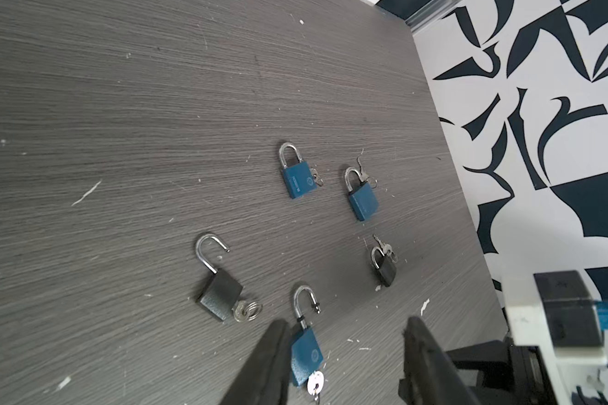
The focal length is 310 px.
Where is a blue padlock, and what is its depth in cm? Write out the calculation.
Location: (362, 199)
Edge pixels: (350, 166), (369, 217)
Size in the image = √((369 - 350)² + (217 - 166)²) = 54 px
True size ≈ 7.5 cm
Depth = focal length × true size / size in the image = 310 × 7.5 / 54 = 43.1 cm
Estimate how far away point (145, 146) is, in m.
0.27
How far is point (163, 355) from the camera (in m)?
0.24
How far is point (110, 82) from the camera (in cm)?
26.8
